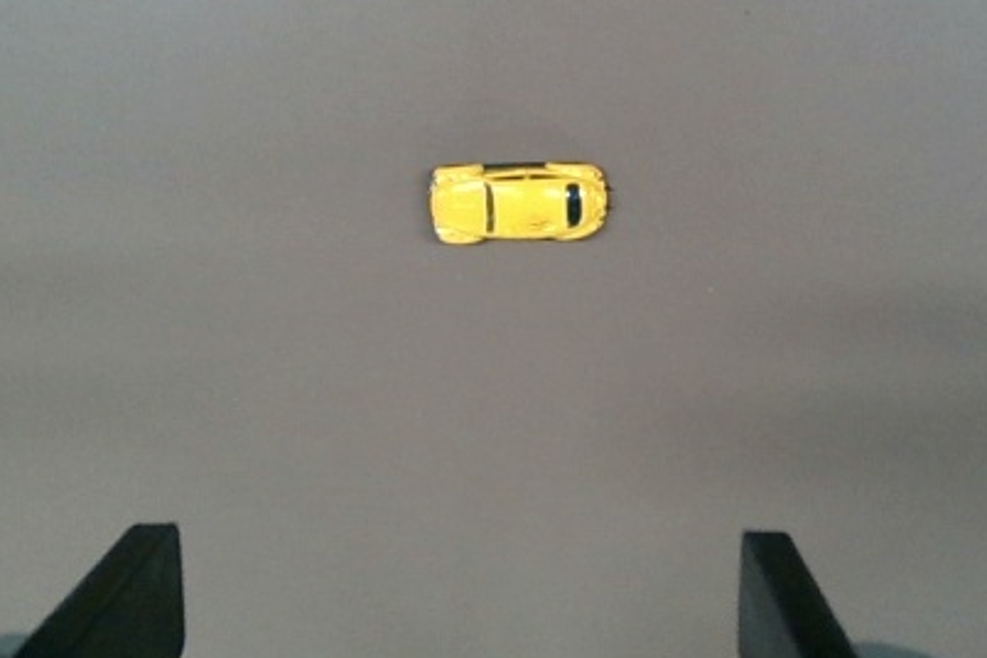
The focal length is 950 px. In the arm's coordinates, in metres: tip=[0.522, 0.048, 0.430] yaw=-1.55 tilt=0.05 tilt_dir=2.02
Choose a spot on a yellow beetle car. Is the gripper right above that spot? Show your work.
Yellow beetle car: at (538, 200)
Going straight down, the gripper lands at: (538, 213)
Offset right in the picture ≈ 0.000 m
Offset up in the picture ≈ 0.008 m
Picture right, in the arm's axes = (cos(yaw), sin(yaw)) = (cos(-1.55), sin(-1.55)) = (0.021, -1.000)
Picture up, in the arm's axes = (-sin(yaw), cos(yaw)) = (1.000, 0.021)
Move = offset right × picture right + offset up × picture up = 0.000 × (0.021, -1.000) + 0.008 × (1.000, 0.021) = (0.008, 0.000) m
Goal = tip + move = (0.522, 0.048) + (0.008, 0.000) = (0.530, 0.048) m
Distance to move = √(0.008² + 0.000²) = 0.008 m
Lined up (within 0.02 m)? 0.008 < 0.02, so yes
